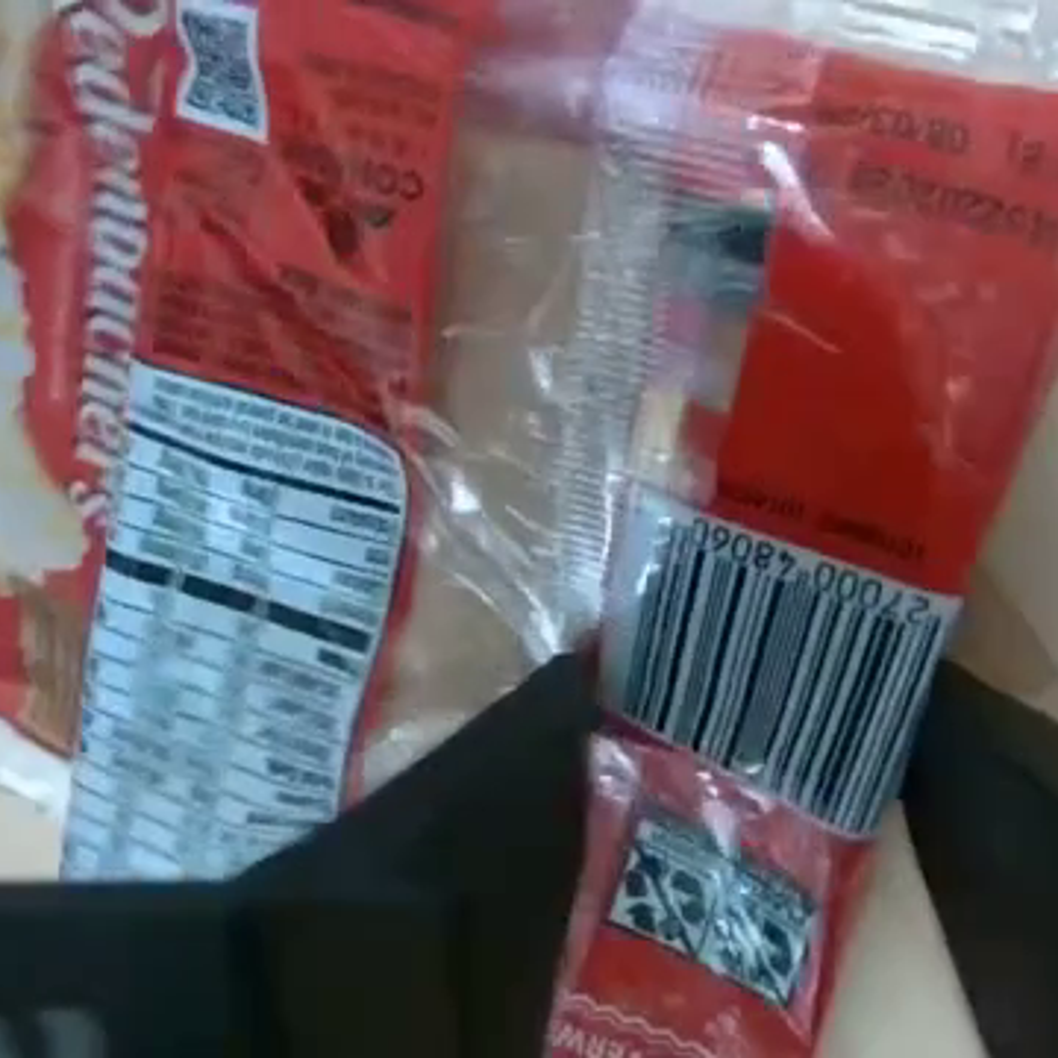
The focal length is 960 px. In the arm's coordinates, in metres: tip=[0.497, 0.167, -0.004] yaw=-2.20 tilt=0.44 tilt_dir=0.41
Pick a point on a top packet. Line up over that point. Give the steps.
Top packet: pixel (809, 501)
Where the gripper would land: (738, 696)
Error right in the picture ≈ 0.012 m
Error up in the picture ≈ 0.025 m
Picture right, in the arm's axes = (cos(yaw), sin(yaw)) = (cos(-2.20), sin(-2.20)) = (-0.589, -0.808)
Picture up, in the arm's axes = (-sin(yaw), cos(yaw)) = (0.808, -0.589)
Move = error right × picture right + error up × picture up = 0.012 × (-0.589, -0.808) + 0.025 × (0.808, -0.589) = (0.013, -0.024) m
Goal = tip + move = (0.497, 0.167) + (0.013, -0.024) = (0.510, 0.143) m
Distance to move = √(0.013² + (-0.024)²) = 0.027 m
Lined up before the move (within 0.02 m)? 0.027 ≥ 0.02, so no
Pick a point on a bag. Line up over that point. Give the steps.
Bag: pixel (148, 409)
Where the gripper would land: (738, 696)
Error right in the picture ≈ -0.066 m
Error up in the picture ≈ 0.033 m
Picture right, in the arm's axes = (cos(yaw), sin(yaw)) = (cos(-2.20), sin(-2.20)) = (-0.589, -0.808)
Picture up, in the arm's axes = (-sin(yaw), cos(yaw)) = (0.808, -0.589)
Move = error right × picture right + error up × picture up = -0.066 × (-0.589, -0.808) + 0.033 × (0.808, -0.589) = (0.066, 0.034) m
Goal = tip + move = (0.497, 0.167) + (0.066, 0.034) = (0.563, 0.201) m
Distance to move = √(0.066² + 0.034²) = 0.074 m
Lined up before the move (within 0.02 m)? 0.074 ≥ 0.02, so no
